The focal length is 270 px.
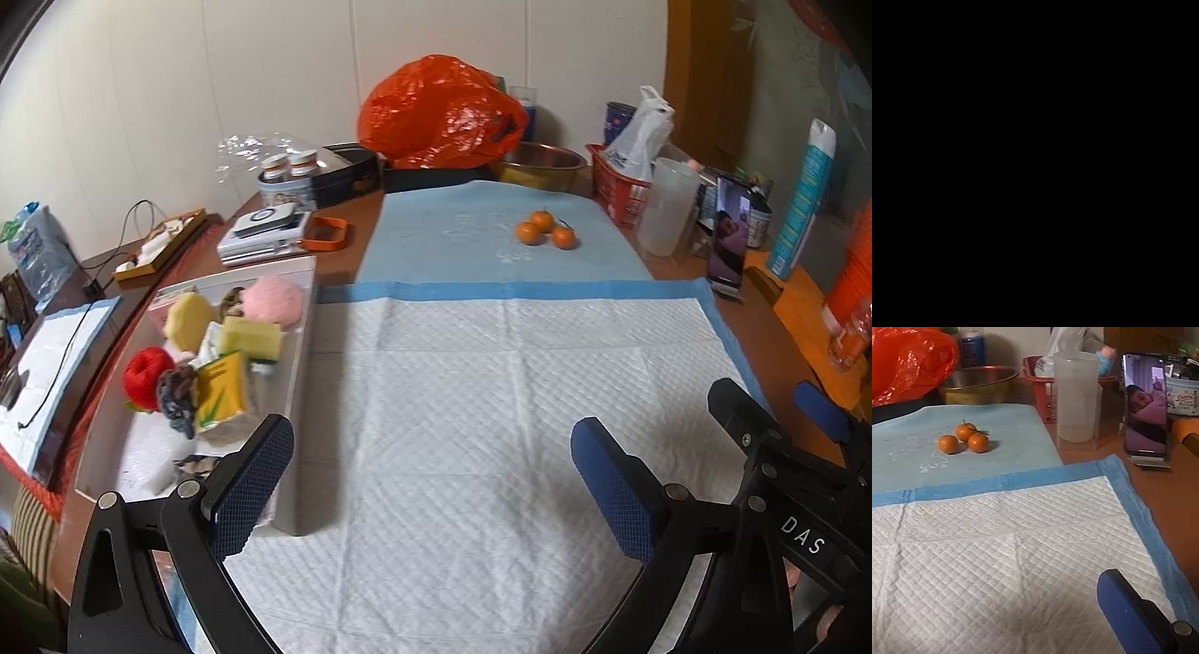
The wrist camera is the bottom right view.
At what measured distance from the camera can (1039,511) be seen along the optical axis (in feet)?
1.09

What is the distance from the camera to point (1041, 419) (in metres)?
0.53

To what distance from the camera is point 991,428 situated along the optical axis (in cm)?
51.4

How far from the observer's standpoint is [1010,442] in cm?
47.0

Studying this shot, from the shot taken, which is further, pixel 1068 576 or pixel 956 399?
pixel 956 399

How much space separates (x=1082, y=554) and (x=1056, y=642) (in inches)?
3.98

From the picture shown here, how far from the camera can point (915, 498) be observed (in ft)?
1.14

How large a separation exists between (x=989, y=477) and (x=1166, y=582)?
26.4cm

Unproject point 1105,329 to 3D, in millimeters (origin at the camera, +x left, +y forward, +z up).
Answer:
(-244, 741, 499)

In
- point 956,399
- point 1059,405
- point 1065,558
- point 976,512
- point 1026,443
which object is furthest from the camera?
point 956,399

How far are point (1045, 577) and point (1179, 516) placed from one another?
0.20m

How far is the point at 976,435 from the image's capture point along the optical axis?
1.419 feet

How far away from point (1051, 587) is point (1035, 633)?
5.0cm

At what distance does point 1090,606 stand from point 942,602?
5.39 inches

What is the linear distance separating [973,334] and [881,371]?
0.879 ft

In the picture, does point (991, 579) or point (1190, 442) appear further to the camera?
point (1190, 442)

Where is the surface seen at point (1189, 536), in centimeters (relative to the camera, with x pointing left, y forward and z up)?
(-19.0, 29.3, -5.4)

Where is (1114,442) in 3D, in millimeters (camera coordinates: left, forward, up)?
(-140, 465, 83)

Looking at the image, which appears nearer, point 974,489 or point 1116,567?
point 1116,567

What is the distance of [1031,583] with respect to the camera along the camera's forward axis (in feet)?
0.82

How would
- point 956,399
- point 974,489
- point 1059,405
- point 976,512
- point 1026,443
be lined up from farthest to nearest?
point 956,399 > point 1026,443 > point 1059,405 > point 974,489 > point 976,512

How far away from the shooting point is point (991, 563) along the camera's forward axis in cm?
26.9

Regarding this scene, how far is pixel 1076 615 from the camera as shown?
0.22 metres
